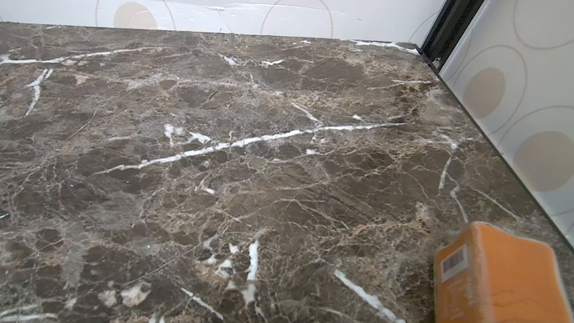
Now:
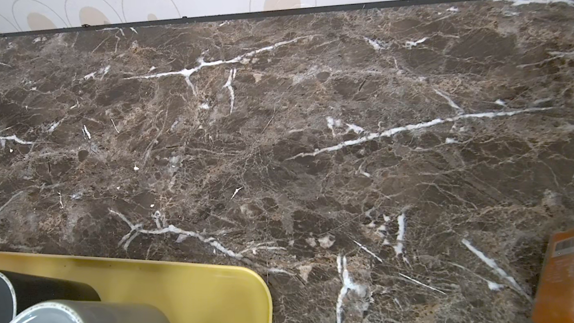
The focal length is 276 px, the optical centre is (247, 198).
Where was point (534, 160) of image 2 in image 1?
[399, 172]
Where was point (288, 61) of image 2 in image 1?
[126, 67]
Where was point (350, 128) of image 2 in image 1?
[194, 137]
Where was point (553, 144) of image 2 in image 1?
[413, 155]
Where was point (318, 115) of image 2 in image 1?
[154, 122]
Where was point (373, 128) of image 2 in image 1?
[223, 137]
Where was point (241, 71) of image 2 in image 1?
[60, 72]
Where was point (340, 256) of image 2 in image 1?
[155, 319]
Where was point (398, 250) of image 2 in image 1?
[249, 297]
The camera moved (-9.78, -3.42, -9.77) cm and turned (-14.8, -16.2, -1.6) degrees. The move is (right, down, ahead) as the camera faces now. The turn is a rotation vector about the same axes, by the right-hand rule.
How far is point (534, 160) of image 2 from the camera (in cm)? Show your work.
Same point in image 1: (399, 172)
Lens distortion: small
Without the rotation = (399, 172) rotated by (14.8, 16.2, 1.6) degrees = (543, 87)
Disparity in y = 87 − 160 = -73 px
Pixels from centre = 87 − 198 = -111 px
Depth = (focal length × move down − pixels from centre × move ahead) / disparity = (276 × (-3.42) − (-111) × (-9.77)) / (-73) = (-943.92 − 1084.47) / (-73) = -2028.39 / (-73) = 27.8 cm
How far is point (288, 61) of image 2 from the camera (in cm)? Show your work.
Same point in image 1: (126, 67)
Lens distortion: small, but non-square pixels can throw off triangulation
Depth by eye ≈ 37.1 cm
